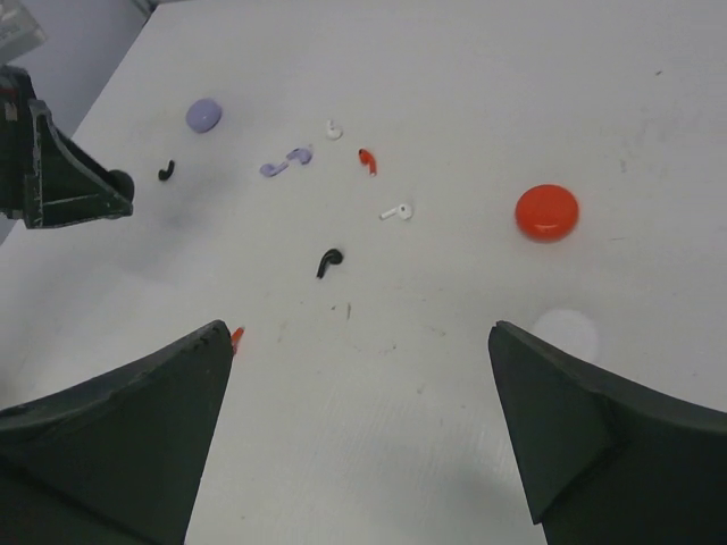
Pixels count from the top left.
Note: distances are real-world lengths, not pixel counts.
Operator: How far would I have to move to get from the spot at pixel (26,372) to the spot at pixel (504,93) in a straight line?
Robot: 63.6cm
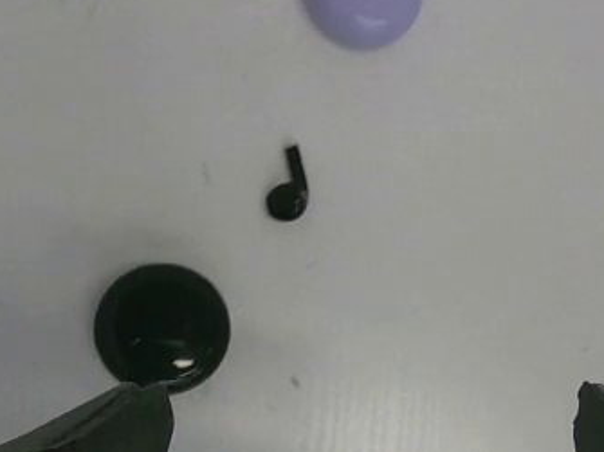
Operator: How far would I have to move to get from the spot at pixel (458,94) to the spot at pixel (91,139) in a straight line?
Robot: 15.8cm
